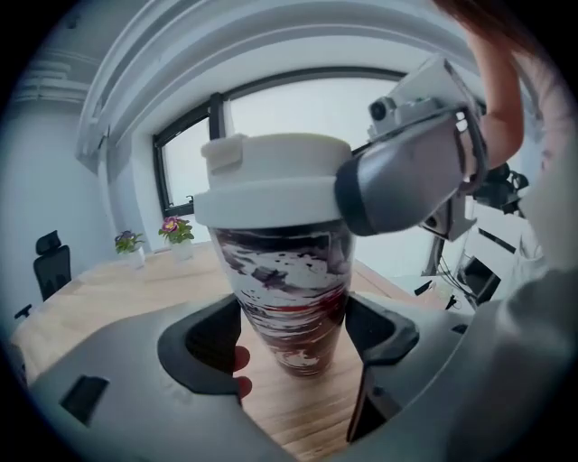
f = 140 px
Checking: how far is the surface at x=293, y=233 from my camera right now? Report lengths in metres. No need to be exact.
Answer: 0.05
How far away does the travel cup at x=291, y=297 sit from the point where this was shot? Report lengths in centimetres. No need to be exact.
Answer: 7
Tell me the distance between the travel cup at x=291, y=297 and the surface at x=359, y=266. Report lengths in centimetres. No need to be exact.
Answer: 27
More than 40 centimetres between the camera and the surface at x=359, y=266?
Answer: No.
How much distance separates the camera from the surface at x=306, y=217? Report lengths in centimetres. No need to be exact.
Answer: 5
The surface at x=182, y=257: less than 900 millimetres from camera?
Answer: Yes.
